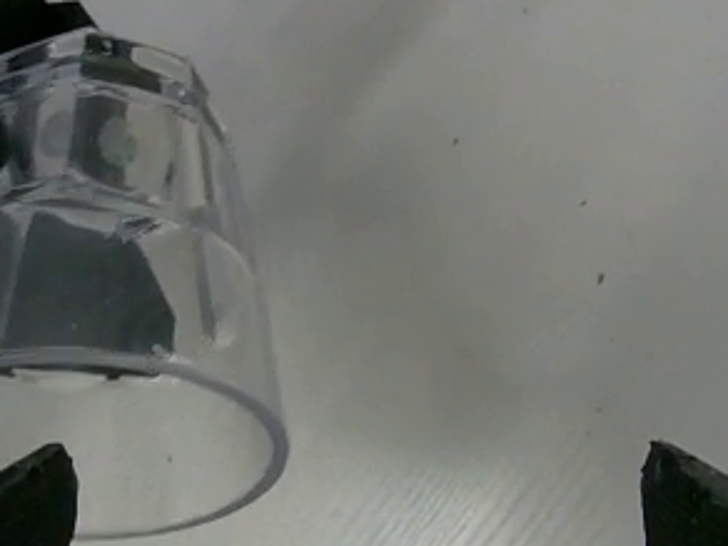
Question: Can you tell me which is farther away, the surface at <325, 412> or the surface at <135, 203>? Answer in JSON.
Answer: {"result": "surface at <325, 412>"}

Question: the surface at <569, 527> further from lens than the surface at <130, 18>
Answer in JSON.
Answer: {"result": false}

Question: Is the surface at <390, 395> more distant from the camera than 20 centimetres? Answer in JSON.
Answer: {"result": true}

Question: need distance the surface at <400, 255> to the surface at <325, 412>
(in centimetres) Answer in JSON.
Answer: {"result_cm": 6.0}

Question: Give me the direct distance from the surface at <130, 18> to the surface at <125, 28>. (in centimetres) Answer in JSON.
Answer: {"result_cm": 0.5}

